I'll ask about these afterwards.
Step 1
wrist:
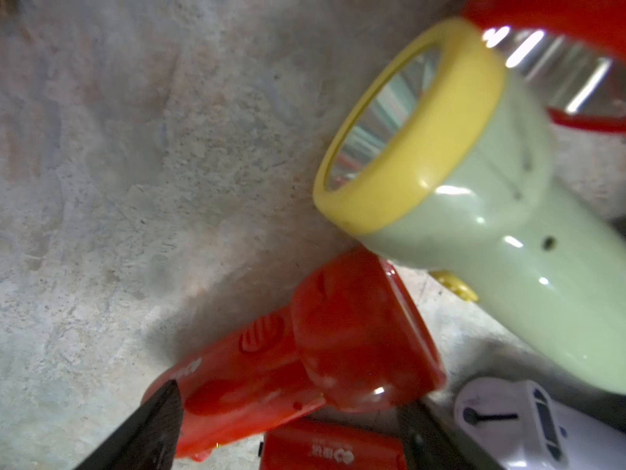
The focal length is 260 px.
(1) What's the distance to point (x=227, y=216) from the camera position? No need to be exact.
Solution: Somewhere near 101 mm.
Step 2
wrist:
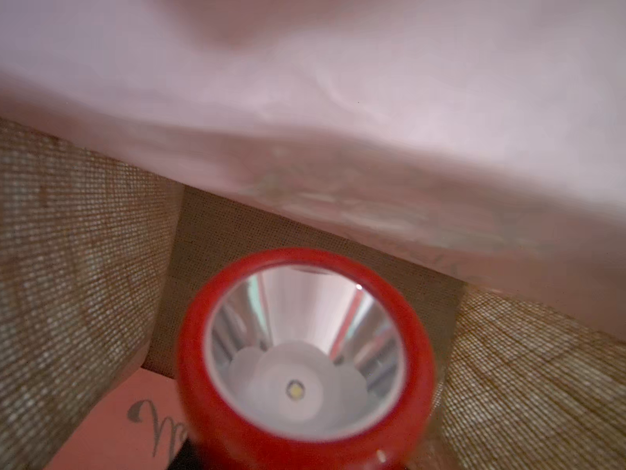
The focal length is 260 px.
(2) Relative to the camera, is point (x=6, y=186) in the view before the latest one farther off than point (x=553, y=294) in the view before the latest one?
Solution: yep
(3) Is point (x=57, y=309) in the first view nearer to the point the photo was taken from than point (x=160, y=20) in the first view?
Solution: nope
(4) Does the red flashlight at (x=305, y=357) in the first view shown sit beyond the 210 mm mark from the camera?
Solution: nope
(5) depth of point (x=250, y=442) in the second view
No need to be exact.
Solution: Looks like 66 mm.
